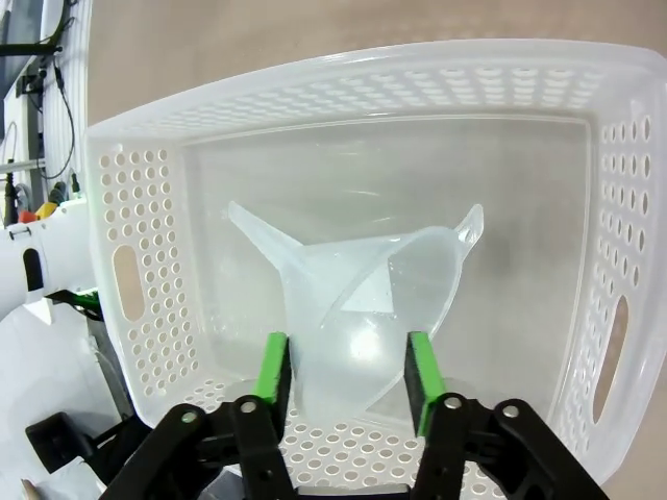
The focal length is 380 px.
Let me know the depth of the surface at (191, 279). [centimetres] Answer in a sentence.
Answer:
Measured from the camera, the surface at (191, 279) is 28.3 centimetres away.
Let me know the depth of the surface at (442, 128). [centimetres] Answer in a sentence.
Answer:
Measured from the camera, the surface at (442, 128) is 17.7 centimetres away.
Let me know the depth of the surface at (164, 451). [centimetres] Answer in a sentence.
Answer:
Measured from the camera, the surface at (164, 451) is 8.0 centimetres away.
Let me know the depth of the surface at (424, 404). [centimetres] Answer in a sentence.
Answer:
Measured from the camera, the surface at (424, 404) is 10.6 centimetres away.
Let me know the depth of the surface at (547, 89). [centimetres] Answer in a sentence.
Answer:
Measured from the camera, the surface at (547, 89) is 11.7 centimetres away.
Let me know the depth of the surface at (604, 339). [centimetres] Answer in a sentence.
Answer:
Measured from the camera, the surface at (604, 339) is 12.4 centimetres away.
